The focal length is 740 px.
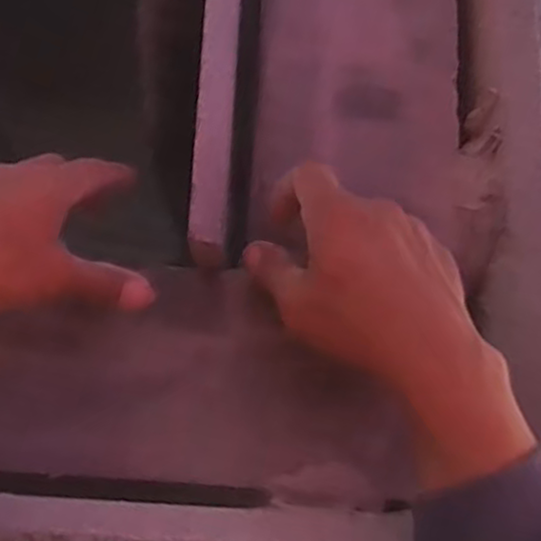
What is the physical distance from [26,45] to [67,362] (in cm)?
161.6

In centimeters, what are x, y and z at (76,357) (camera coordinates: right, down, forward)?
(-12.4, 5.6, 46.2)

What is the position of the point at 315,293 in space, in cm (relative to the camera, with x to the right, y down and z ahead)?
(2.3, 1.2, 39.2)

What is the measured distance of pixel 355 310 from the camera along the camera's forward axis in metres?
0.382

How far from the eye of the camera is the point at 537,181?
0.459 m

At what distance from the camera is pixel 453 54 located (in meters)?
0.549

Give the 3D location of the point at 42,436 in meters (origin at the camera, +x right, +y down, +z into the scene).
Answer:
(-0.141, 0.103, 0.445)

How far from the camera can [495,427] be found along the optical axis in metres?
0.349

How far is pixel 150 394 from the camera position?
460mm

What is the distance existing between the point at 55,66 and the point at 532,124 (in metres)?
1.660

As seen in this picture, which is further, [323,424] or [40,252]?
[323,424]

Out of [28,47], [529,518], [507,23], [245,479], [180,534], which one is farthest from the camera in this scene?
[28,47]

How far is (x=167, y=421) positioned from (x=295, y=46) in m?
0.280

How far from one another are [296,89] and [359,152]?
0.217 feet

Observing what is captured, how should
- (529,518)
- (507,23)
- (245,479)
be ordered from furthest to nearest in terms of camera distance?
(507,23)
(245,479)
(529,518)

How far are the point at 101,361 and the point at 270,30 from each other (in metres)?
0.270

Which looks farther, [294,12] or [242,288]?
[294,12]

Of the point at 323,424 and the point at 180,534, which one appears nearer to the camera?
the point at 180,534

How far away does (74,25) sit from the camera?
6.089 feet

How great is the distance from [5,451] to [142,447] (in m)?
0.083

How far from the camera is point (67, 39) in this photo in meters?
1.870

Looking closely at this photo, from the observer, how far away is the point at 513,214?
46.8 centimetres

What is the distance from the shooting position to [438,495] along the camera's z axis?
0.358m
